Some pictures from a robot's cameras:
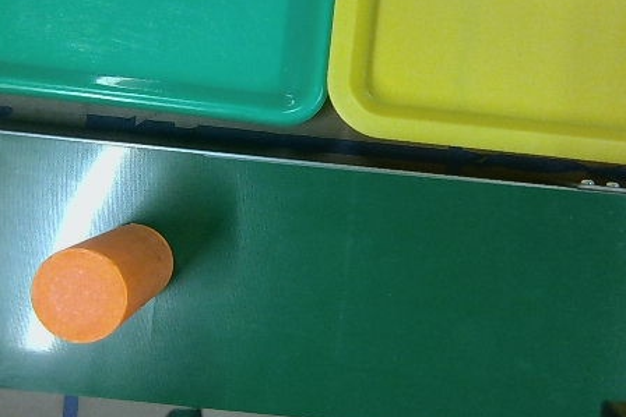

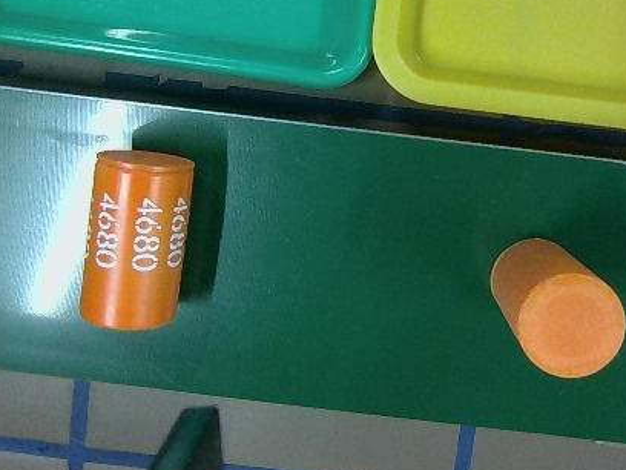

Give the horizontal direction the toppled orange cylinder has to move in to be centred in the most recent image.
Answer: left
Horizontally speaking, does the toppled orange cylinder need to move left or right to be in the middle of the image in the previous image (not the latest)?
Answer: right
